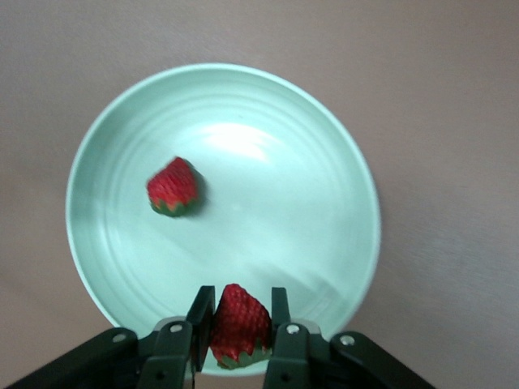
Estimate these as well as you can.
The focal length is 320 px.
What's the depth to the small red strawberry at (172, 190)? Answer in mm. 190 millimeters
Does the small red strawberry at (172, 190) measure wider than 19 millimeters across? Yes
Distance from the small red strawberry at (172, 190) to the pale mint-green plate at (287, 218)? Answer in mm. 77 millimeters
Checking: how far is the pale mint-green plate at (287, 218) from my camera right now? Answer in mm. 211 millimeters
